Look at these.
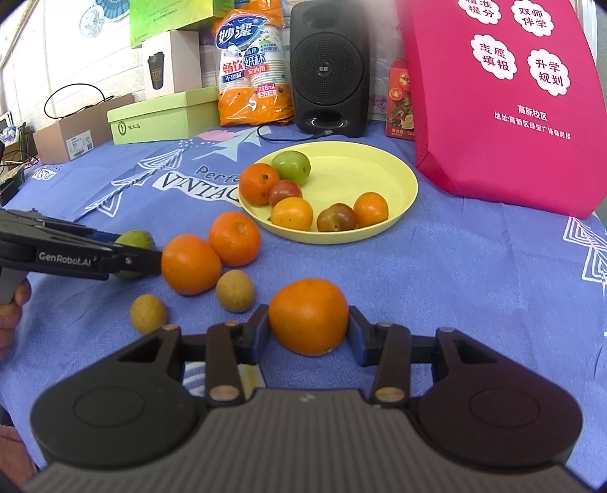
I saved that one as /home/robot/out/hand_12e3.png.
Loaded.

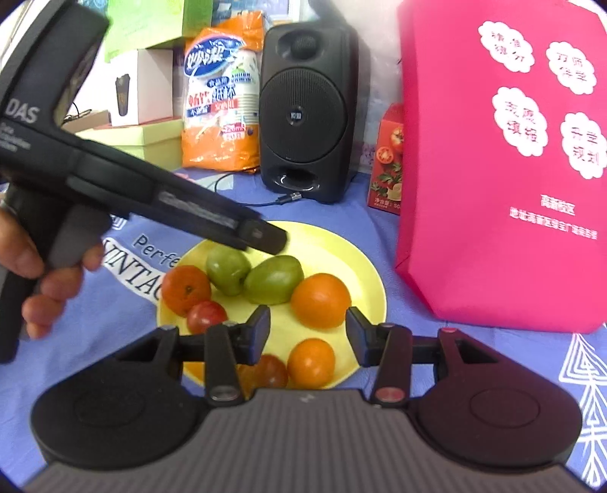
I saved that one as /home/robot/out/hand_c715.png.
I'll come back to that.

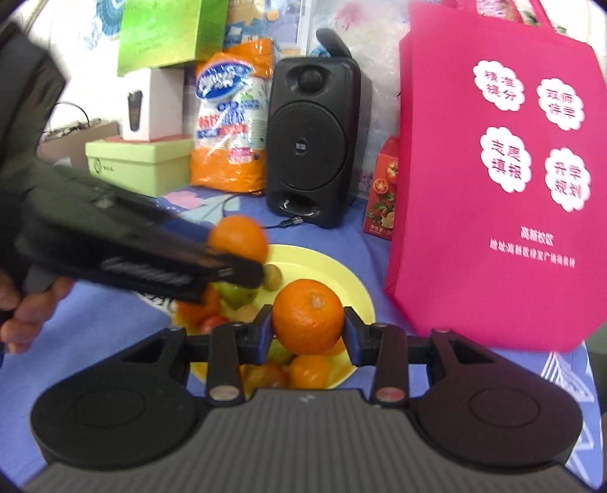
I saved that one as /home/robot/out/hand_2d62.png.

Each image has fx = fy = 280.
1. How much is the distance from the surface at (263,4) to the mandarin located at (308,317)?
Looks like 534 mm.
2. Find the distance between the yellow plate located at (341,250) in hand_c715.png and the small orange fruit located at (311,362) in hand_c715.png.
The distance is about 127 mm.
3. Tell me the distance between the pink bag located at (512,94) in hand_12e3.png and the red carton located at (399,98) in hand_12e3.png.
About 173 mm.
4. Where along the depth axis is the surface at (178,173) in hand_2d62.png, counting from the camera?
470 mm, roughly.
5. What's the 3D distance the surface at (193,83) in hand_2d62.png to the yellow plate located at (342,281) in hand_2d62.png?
My estimate is 514 mm.
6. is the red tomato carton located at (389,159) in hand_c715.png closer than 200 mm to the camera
No.
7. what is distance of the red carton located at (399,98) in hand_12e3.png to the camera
I'd say 366 mm.
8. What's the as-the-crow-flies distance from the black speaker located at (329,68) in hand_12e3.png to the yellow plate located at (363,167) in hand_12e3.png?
That's roughly 177 mm.
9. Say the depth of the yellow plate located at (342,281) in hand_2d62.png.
Around 294 mm.
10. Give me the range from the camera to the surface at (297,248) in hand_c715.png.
The depth is 282 mm.
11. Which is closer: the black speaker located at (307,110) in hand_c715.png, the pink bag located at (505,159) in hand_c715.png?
The pink bag is closer to the camera.
